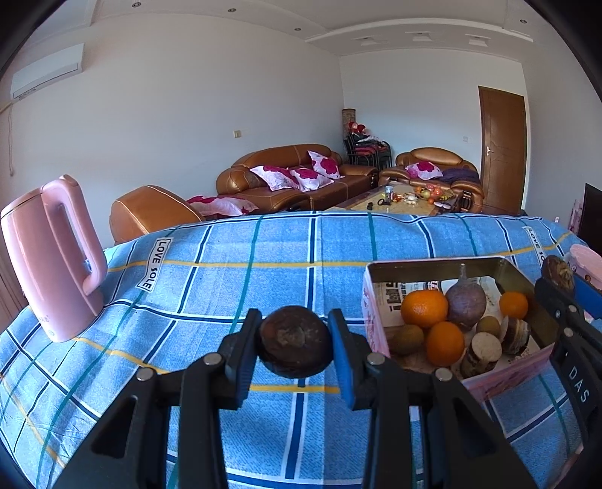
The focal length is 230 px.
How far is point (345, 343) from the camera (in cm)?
9.0
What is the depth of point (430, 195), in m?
1.576
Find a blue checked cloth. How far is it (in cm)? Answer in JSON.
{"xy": [293, 433], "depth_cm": 12.5}
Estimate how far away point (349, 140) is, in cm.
350.5
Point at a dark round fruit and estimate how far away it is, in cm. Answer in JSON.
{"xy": [293, 338], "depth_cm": 9.8}
